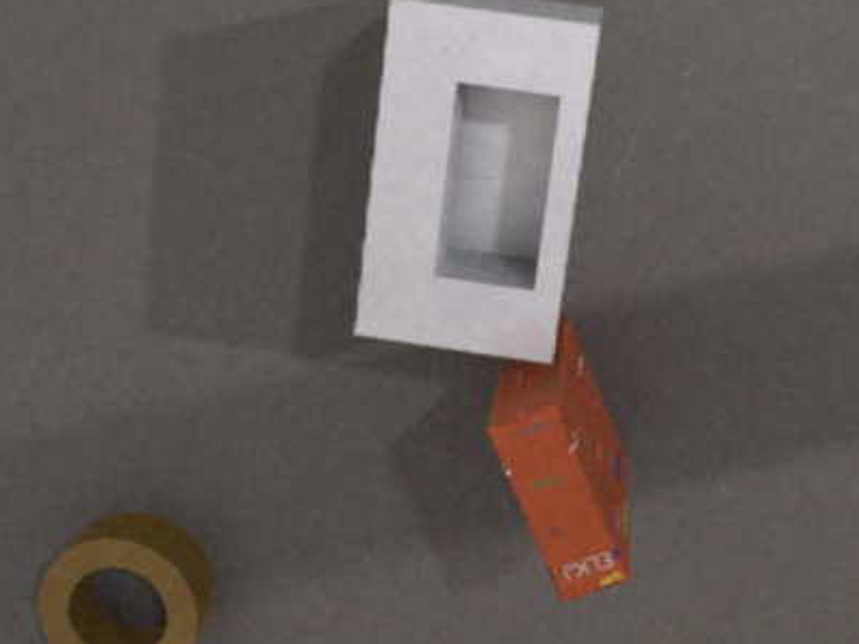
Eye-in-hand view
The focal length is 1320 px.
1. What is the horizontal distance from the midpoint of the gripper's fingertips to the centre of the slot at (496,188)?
Around 3.6 cm.
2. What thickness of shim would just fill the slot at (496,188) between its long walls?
Around 2.6 cm.
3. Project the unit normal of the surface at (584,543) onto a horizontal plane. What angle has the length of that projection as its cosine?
Around 90°.
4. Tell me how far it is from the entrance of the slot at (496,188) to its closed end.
Around 3.1 cm.
